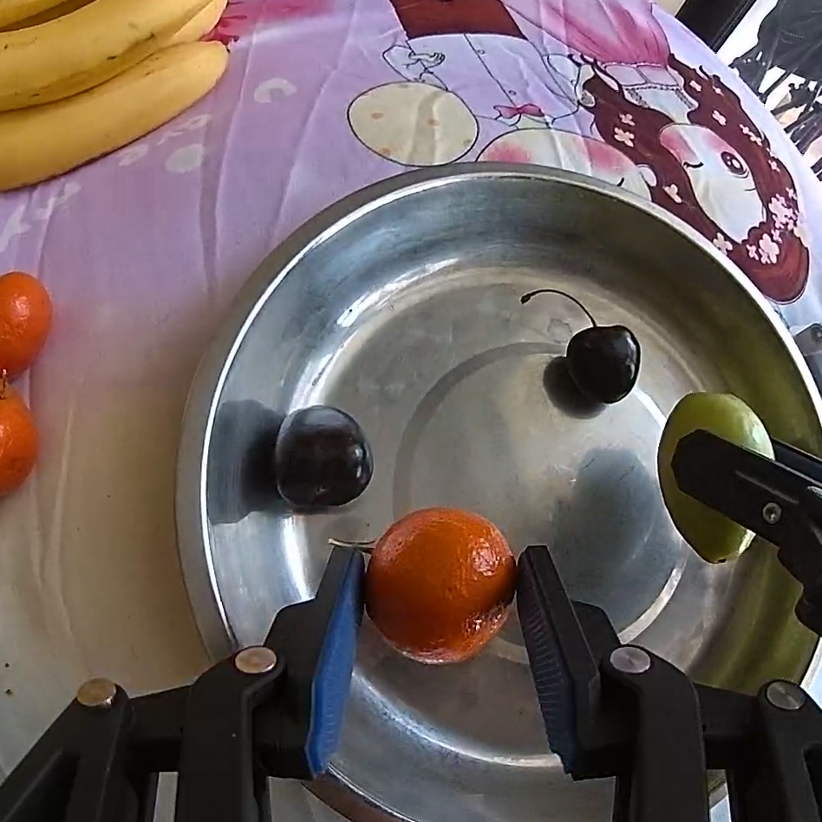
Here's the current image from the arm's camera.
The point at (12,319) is 1 inch above the table.
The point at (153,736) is 3 inches above the table.
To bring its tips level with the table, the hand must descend 1 inch.
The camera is 6 inches above the table.
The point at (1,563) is 0 inches above the table.
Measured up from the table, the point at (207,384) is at 1 inch.
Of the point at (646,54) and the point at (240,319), the point at (240,319) is higher.
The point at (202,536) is 1 inch above the table.
